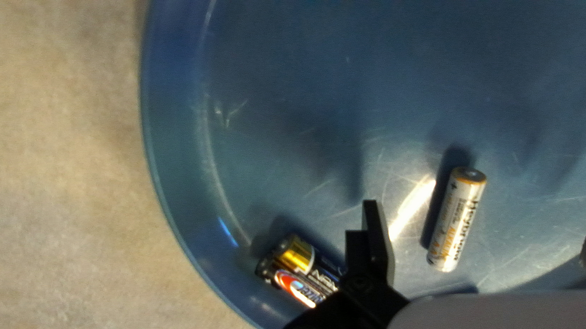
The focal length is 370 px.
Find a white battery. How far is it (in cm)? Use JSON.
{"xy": [456, 221], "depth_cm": 16.1}
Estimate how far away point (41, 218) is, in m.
0.166
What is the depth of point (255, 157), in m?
0.152
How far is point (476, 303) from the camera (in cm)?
7.9
